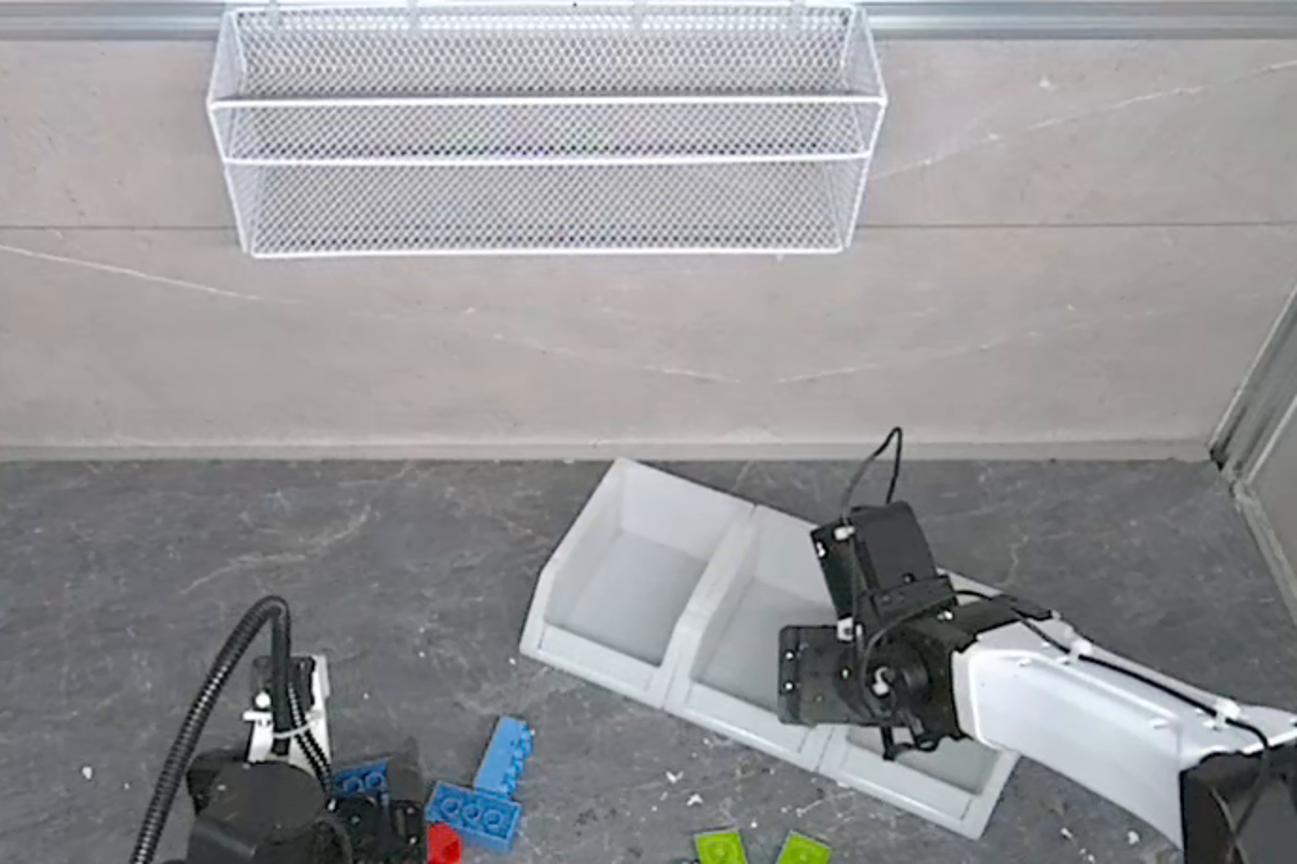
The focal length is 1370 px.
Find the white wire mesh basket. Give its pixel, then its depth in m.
(748, 145), 0.899 m
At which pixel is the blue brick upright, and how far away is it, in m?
(503, 768), 0.992 m
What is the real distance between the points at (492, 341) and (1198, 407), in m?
0.645
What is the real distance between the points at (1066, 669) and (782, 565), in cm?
40.3
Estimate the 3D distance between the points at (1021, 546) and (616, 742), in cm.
40.6
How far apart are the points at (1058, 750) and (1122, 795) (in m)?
0.044
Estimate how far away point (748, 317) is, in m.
1.159
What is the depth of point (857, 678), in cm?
83.5
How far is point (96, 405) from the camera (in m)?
1.236
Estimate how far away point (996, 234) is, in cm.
109.6
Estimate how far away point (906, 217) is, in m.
1.087
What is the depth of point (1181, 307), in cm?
115.9
